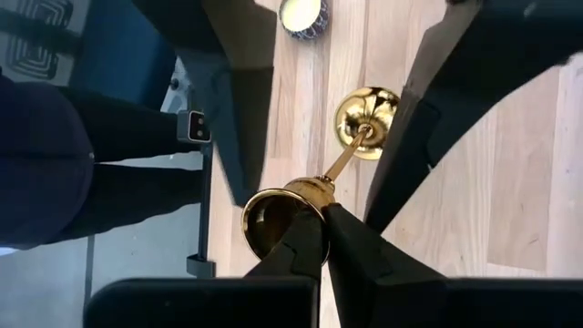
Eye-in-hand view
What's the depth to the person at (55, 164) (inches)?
23.2 inches

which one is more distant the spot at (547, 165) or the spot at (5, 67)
The spot at (5, 67)

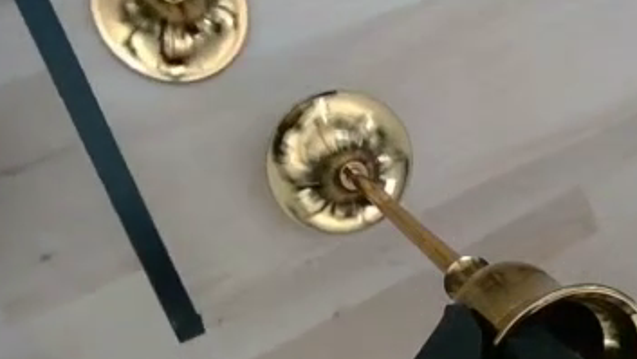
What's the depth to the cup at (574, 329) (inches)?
3.9 inches

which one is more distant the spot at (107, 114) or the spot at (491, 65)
The spot at (491, 65)

